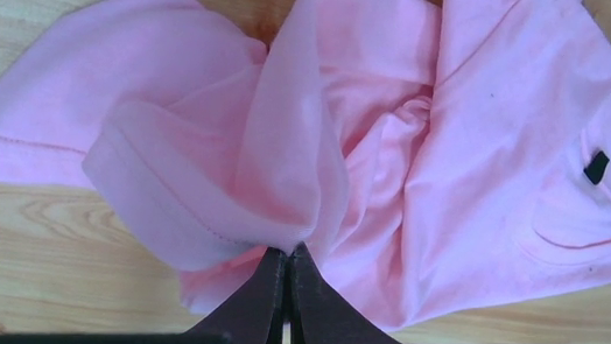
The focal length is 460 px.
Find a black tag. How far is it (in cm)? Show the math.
Pixel: (595, 169)
Edges: (589, 179), (607, 155)
Size in the image = √((607 - 589)² + (179 - 155)²) = 30 px
Real size ≈ 2.3 cm
Distance = focal length × real size / size in the image = 460 × 2.3 / 30 = 35.3 cm
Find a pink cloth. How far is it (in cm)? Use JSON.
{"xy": [414, 139], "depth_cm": 26.8}
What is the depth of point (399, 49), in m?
0.24
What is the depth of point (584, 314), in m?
0.42
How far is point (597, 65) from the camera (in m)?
0.27
